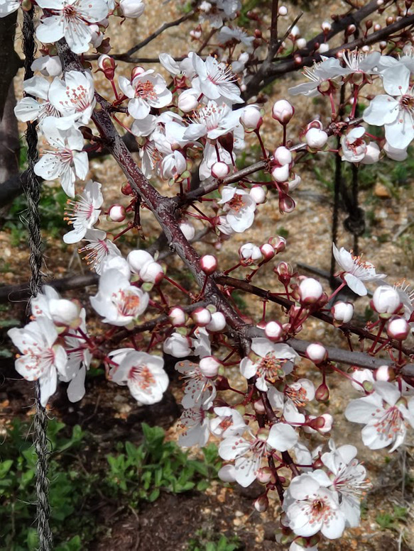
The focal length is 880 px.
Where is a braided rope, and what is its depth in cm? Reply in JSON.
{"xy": [35, 288], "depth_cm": 32.8}
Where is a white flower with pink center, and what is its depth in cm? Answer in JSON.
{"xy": [40, 354], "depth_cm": 24.9}
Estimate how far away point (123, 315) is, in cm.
24.6
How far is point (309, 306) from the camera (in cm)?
26.9
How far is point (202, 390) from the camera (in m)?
0.291
